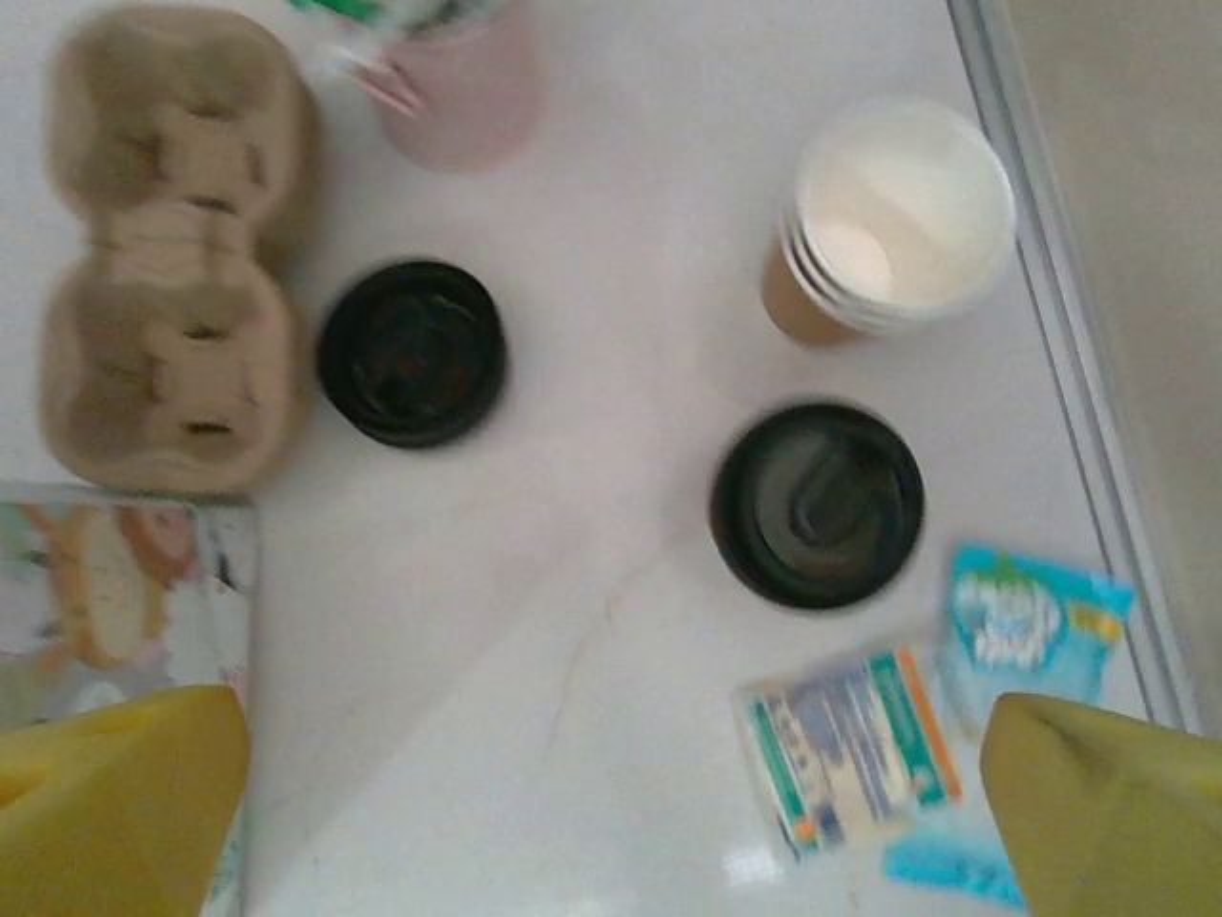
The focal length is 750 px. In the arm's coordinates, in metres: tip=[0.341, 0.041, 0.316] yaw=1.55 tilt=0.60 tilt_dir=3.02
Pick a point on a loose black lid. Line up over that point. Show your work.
Loose black lid: at (411, 354)
Going straight down, the gripper lands at: (574, 597)
Gap right in the image ≈ -0.082 m
Gap up in the image ≈ 0.119 m
Image right, in the arm's axes = (cos(yaw), sin(yaw)) = (cos(1.55), sin(1.55)) = (0.021, 1.000)
Image up, in the arm's axes = (-sin(yaw), cos(yaw)) = (-1.000, 0.021)
Move = gap right × image right + gap up × image up = -0.082 × (0.021, 1.000) + 0.119 × (-1.000, 0.021) = (-0.121, -0.080) m
Goal = tip + move = (0.341, 0.041) + (-0.121, -0.080) = (0.220, -0.039) m
Length of the move = √((-0.121)² + (-0.080)²) = 0.145 m
Lined up already (within 0.02 m)? 0.145 ≥ 0.02, so no
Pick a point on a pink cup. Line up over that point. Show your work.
Pink cup: at (449, 77)
Going straight down, the gripper lands at: (574, 597)
Gap right in the image ≈ -0.059 m
Gap up in the image ≈ 0.227 m
Image right, in the arm's axes = (cos(yaw), sin(yaw)) = (cos(1.55), sin(1.55)) = (0.021, 1.000)
Image up, in the arm's axes = (-sin(yaw), cos(yaw)) = (-1.000, 0.021)
Move = gap right × image right + gap up × image up = -0.059 × (0.021, 1.000) + 0.227 × (-1.000, 0.021) = (-0.228, -0.054) m
Goal = tip + move = (0.341, 0.041) + (-0.228, -0.054) = (0.113, -0.013) m
Length of the move = √((-0.228)² + (-0.054)²) = 0.234 m
Lined up already (within 0.02 m)? 0.234 ≥ 0.02, so no
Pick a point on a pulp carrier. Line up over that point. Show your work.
Pulp carrier: at (172, 316)
Going straight down, the gripper lands at: (574, 597)
Gap right in the image ≈ -0.191 m
Gap up in the image ≈ 0.130 m
Image right, in the arm's axes = (cos(yaw), sin(yaw)) = (cos(1.55), sin(1.55)) = (0.021, 1.000)
Image up, in the arm's axes = (-sin(yaw), cos(yaw)) = (-1.000, 0.021)
Move = gap right × image right + gap up × image up = -0.191 × (0.021, 1.000) + 0.130 × (-1.000, 0.021) = (-0.134, -0.188) m
Goal = tip + move = (0.341, 0.041) + (-0.134, -0.188) = (0.207, -0.147) m
Length of the move = √((-0.134)² + (-0.188)²) = 0.231 m
Lined up already (within 0.02 m)? 0.231 ≥ 0.02, so no
